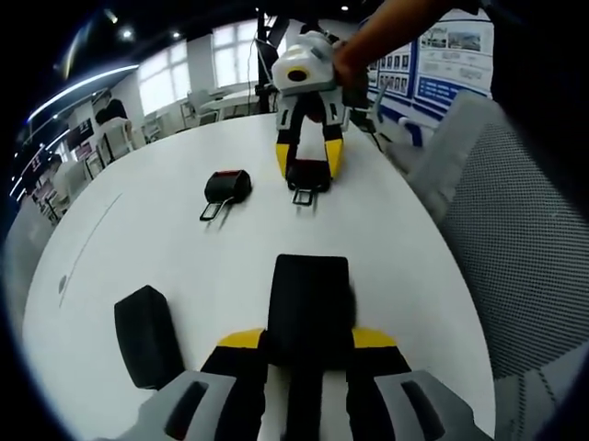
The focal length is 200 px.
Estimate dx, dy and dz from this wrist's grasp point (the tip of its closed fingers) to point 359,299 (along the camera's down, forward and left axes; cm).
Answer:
(-1.0, 2.3, -3.9)

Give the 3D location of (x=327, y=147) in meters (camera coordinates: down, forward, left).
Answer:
(-0.110, 0.223, -0.029)

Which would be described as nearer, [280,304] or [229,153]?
[280,304]

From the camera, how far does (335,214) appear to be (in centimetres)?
20.2

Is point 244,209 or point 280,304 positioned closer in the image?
point 280,304

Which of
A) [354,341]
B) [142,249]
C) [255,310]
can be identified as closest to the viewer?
[354,341]

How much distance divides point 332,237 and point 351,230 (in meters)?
0.021

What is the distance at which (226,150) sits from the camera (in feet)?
1.143

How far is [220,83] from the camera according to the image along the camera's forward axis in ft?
8.938

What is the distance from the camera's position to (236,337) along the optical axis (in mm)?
85

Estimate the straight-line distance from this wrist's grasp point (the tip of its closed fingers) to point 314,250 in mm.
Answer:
72

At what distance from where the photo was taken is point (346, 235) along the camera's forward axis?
182 mm

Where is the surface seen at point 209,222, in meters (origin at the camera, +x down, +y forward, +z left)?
(-0.014, 0.200, 0.106)

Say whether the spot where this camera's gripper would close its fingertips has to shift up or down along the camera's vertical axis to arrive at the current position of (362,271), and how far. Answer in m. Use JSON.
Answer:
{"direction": "up", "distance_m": 0.029}

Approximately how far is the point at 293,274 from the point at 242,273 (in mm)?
58

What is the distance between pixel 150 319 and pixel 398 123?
265.3cm

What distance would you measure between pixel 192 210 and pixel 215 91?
4203mm

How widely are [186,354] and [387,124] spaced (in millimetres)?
2873

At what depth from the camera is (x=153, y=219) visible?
0.213 meters

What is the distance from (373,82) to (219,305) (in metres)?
3.351

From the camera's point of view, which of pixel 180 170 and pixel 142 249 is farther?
pixel 180 170

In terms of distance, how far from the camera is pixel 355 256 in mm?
165

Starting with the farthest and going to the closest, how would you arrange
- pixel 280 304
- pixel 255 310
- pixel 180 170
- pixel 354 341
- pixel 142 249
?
pixel 180 170 > pixel 142 249 > pixel 255 310 > pixel 280 304 > pixel 354 341

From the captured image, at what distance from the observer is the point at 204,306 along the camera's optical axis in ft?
0.442

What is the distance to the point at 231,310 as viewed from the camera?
0.440ft

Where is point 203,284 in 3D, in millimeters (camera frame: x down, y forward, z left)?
(42, 149, 86)

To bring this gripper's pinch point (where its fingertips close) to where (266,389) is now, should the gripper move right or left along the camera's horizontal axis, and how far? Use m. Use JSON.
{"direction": "left", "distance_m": 0.027}
